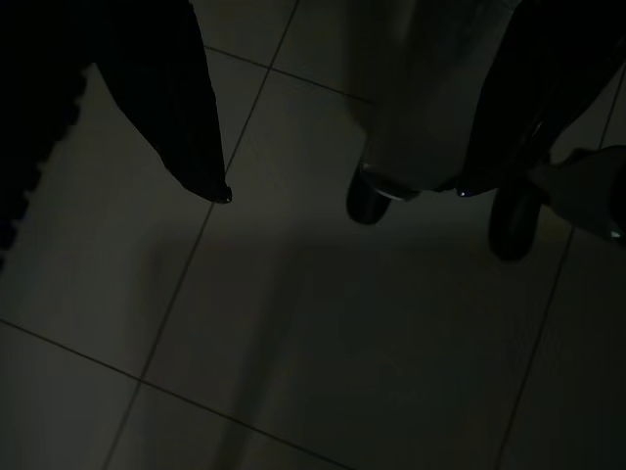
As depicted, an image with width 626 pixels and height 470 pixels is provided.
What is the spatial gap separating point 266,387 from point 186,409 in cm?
15.0

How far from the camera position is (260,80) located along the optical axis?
0.71 meters

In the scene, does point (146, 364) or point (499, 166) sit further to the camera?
point (146, 364)

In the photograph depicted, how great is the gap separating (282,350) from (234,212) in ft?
0.84

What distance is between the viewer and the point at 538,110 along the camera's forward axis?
74 mm

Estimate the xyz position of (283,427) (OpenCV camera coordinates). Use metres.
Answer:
(-0.047, 0.320, 0.668)

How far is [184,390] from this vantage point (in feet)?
2.24

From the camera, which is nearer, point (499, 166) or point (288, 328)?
point (499, 166)

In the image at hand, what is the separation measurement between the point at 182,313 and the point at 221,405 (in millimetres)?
176

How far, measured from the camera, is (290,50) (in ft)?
2.33

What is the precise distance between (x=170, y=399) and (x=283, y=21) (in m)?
0.72

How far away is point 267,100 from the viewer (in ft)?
2.30

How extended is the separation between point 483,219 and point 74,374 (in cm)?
77.8

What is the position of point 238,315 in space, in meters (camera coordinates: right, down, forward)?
(-0.127, 0.127, 0.679)

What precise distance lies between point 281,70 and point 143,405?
65.5cm

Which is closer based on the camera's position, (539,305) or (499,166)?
(499,166)

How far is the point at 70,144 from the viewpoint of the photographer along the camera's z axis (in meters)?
0.74

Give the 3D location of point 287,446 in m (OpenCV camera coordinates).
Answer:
(-0.040, 0.354, 0.667)

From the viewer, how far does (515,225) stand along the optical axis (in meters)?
0.63

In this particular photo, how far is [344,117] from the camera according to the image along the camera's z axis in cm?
68.4

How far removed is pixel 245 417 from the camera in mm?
673
